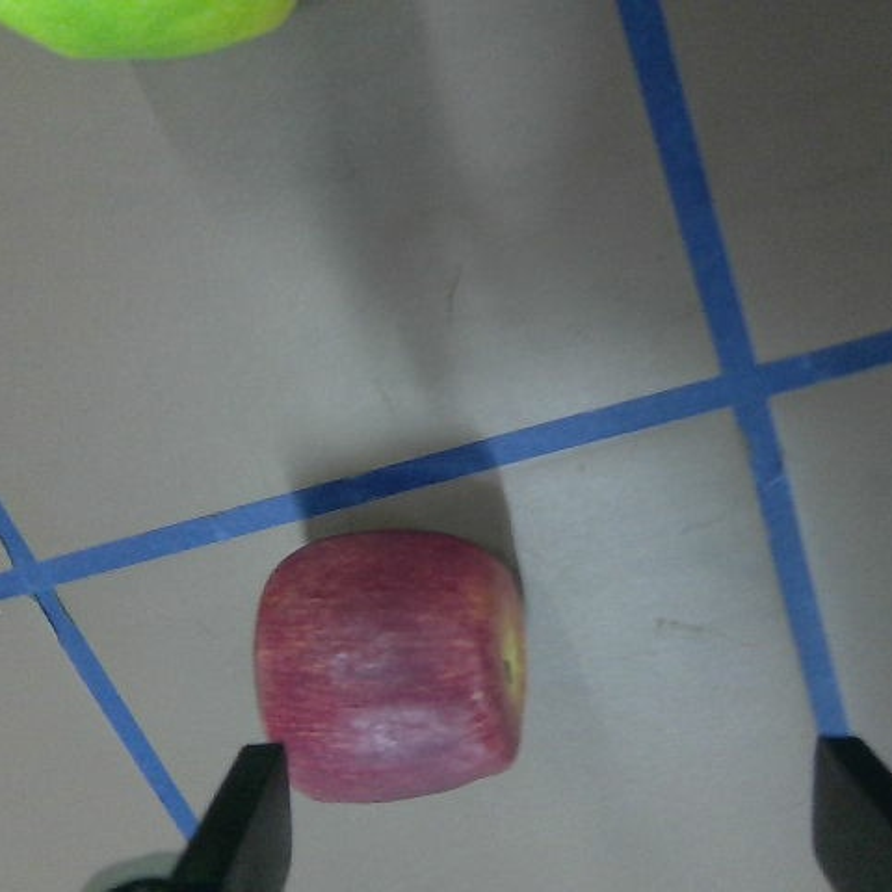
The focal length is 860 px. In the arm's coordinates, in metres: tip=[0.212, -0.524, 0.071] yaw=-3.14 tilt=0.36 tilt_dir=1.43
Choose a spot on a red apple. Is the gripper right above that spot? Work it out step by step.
Red apple: pixel (389, 630)
Spot straight below the gripper: (539, 518)
Gap right in the image ≈ -0.037 m
Gap up in the image ≈ -0.012 m
Image right, in the arm's axes = (cos(yaw), sin(yaw)) = (cos(-3.14), sin(-3.14)) = (-1.000, -0.002)
Image up, in the arm's axes = (-sin(yaw), cos(yaw)) = (0.002, -1.000)
Move = gap right × image right + gap up × image up = -0.037 × (-1.000, -0.002) + (-0.012) × (0.002, -1.000) = (0.037, 0.012) m
Target = tip + move = (0.212, -0.524) + (0.037, 0.012) = (0.249, -0.512) m
Distance to move = √(0.037² + 0.012²) = 0.039 m
Lined up (within 0.02 m)? 0.039 ≥ 0.02, so no
